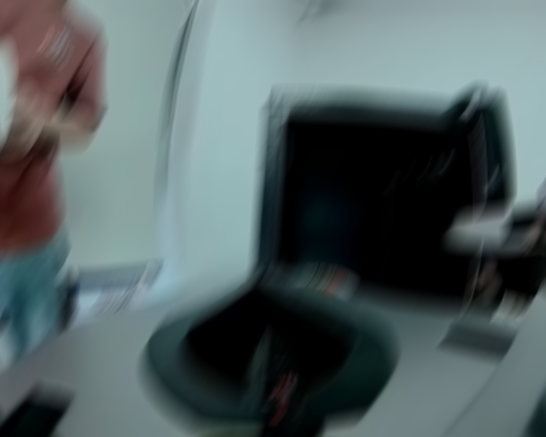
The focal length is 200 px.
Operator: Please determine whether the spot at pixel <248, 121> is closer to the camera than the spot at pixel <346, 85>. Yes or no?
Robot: yes
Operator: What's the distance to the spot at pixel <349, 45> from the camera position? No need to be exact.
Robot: around 1.25 m
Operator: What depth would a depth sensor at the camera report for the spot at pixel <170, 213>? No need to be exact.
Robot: around 0.86 m
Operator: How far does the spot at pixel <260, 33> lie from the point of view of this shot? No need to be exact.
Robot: around 0.97 m
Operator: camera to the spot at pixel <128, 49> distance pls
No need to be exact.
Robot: around 0.60 m
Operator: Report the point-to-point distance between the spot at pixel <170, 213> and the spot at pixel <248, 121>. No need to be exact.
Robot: around 0.60 m
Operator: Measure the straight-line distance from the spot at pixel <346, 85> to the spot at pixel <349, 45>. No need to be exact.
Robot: around 0.37 m
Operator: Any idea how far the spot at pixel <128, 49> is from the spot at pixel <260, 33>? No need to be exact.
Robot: around 0.81 m
